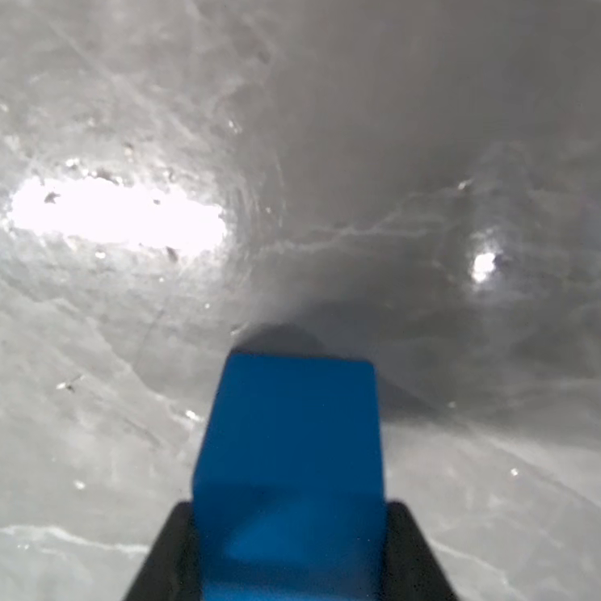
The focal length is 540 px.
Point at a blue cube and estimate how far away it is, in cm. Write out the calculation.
Pixel: (290, 466)
Endpoints: (193, 480), (383, 494)
Span in pixels = √((383 − 193)² + (494 − 480)²) = 191 px
Physical span ≈ 2.9 cm
Distance from the camera = focal length × physical span ÷ span in pixels = 540 × 2.9 ÷ 191 = 8.2 cm
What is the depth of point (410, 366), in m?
0.11
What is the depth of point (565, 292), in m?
0.10
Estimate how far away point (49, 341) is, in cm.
11.3
